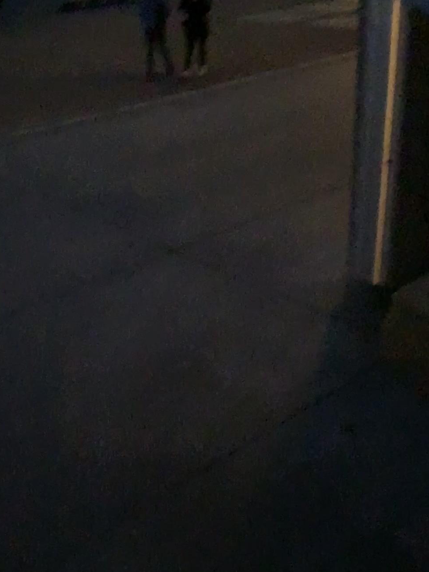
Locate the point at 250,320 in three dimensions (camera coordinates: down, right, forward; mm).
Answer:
(136, 142, 2795)

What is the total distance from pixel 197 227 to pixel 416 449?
1.92 metres

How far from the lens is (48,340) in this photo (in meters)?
2.73

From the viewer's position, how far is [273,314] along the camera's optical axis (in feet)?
9.29

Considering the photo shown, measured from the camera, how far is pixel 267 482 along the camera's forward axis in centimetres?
199

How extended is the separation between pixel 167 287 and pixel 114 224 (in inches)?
34.1

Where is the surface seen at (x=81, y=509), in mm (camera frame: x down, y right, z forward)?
(619, -368, 1915)

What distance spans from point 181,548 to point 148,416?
580 mm

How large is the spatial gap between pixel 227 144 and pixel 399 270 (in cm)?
241

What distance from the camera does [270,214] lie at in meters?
3.81

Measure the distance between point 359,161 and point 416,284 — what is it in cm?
67

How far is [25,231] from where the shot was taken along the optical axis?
3.80m

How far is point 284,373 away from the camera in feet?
8.09

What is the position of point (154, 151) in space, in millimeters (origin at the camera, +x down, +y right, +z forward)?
(-948, -424, 4999)

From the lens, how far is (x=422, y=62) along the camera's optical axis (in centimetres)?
251

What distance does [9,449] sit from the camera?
2160 mm

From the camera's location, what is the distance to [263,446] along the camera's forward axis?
213cm

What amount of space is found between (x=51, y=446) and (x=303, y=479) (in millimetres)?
783
